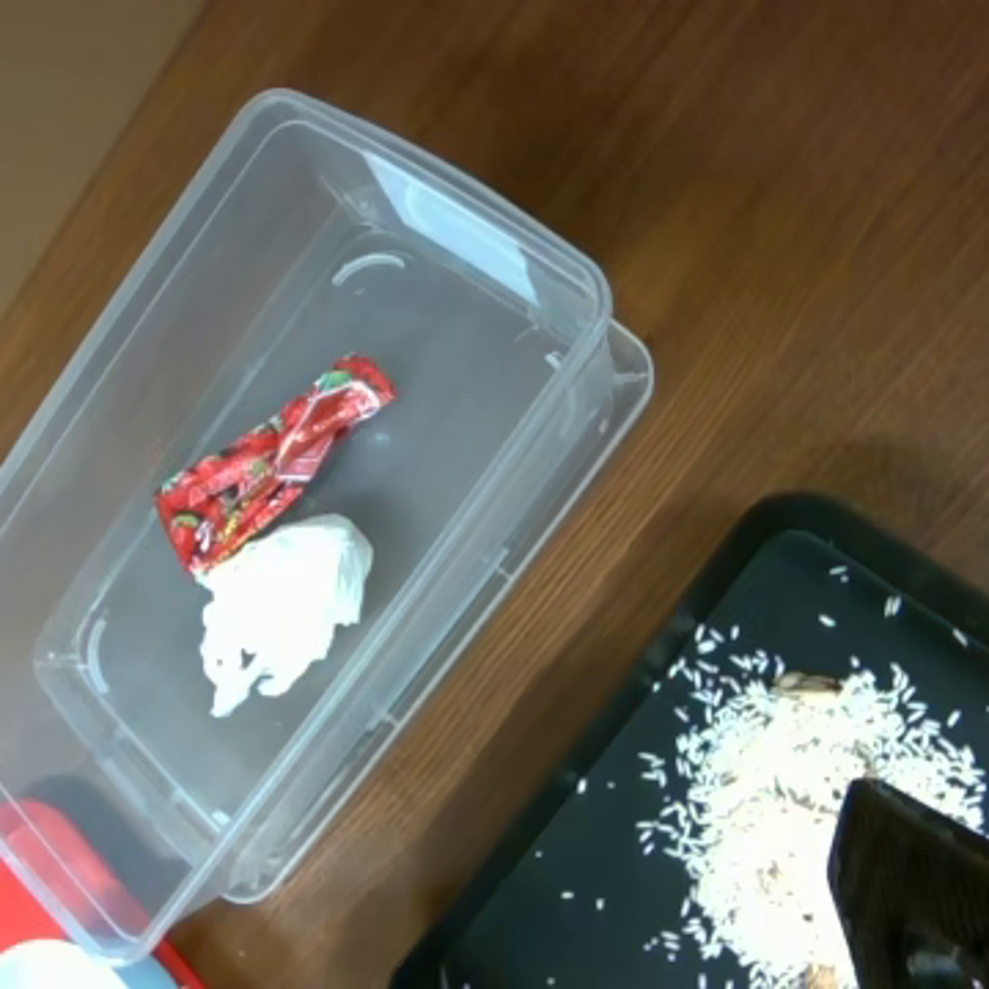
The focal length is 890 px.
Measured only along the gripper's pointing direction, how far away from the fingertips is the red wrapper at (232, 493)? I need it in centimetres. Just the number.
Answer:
32.4
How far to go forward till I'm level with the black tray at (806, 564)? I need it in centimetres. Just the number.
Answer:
24.2
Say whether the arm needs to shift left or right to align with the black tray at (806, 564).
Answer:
right
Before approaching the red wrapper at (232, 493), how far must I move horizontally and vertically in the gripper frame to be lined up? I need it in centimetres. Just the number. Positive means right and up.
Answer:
[-8.6, -11.1]
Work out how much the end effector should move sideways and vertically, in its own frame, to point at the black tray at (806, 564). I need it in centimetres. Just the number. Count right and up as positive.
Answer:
[16.0, -10.4]
